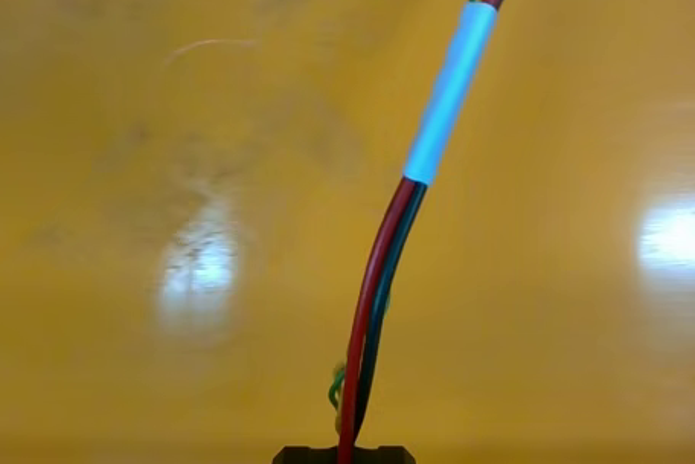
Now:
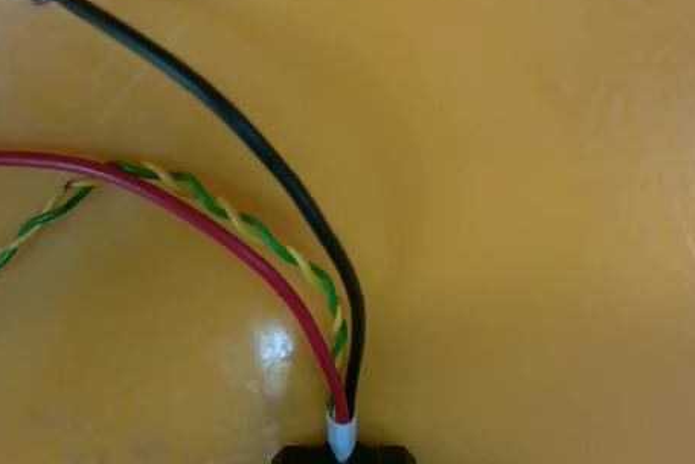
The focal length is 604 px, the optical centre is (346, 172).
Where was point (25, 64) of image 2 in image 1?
out of view
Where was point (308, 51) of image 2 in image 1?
out of view
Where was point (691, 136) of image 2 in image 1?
out of view
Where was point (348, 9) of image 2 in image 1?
out of view
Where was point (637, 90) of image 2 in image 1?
out of view
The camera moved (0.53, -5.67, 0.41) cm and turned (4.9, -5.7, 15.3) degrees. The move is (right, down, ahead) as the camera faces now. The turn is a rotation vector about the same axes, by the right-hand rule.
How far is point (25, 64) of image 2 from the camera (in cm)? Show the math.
In image 1: out of view, so can't triangulate
Depth: about 7.2 cm
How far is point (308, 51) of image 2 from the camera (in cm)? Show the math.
In image 1: out of view, so can't triangulate
Depth: about 7.0 cm
